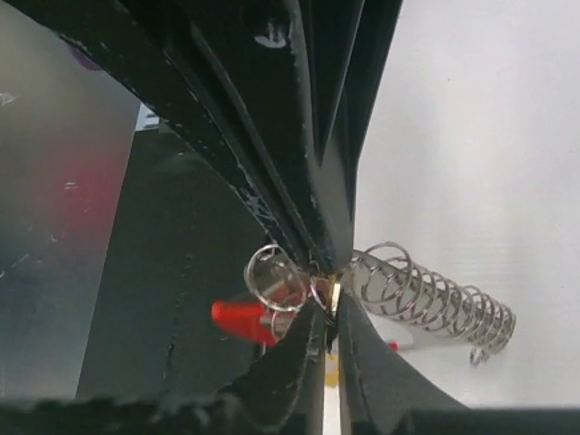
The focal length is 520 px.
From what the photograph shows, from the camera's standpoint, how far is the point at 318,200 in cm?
12.5

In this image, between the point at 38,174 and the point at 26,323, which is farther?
the point at 38,174

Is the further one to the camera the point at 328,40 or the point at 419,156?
the point at 419,156

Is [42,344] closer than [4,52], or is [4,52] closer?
[42,344]

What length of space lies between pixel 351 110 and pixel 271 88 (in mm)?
44

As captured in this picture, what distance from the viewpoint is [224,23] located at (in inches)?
3.53

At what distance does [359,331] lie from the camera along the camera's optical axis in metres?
0.112

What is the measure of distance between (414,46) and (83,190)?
0.294 meters

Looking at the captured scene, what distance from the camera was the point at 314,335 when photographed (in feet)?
0.362

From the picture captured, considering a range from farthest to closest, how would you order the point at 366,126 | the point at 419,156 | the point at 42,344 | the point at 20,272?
1. the point at 20,272
2. the point at 42,344
3. the point at 419,156
4. the point at 366,126

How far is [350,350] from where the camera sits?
0.334 feet

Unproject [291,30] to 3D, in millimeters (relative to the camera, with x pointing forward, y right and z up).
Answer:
(90, 0, 32)

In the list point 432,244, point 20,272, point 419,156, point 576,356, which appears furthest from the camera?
point 20,272

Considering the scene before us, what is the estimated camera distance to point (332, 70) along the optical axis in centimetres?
11.4

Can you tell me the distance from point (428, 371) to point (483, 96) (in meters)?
0.203

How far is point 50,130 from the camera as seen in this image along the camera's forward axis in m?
0.493

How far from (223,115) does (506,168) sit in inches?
11.26

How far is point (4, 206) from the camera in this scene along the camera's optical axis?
46.9cm

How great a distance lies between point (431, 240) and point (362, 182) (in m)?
0.069

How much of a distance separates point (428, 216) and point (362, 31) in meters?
0.233

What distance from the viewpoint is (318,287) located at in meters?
0.150

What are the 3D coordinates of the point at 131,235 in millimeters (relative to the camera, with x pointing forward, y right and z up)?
(412, -121, -14)

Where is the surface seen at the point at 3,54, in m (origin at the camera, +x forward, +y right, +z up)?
(0.562, -0.289, 0.165)
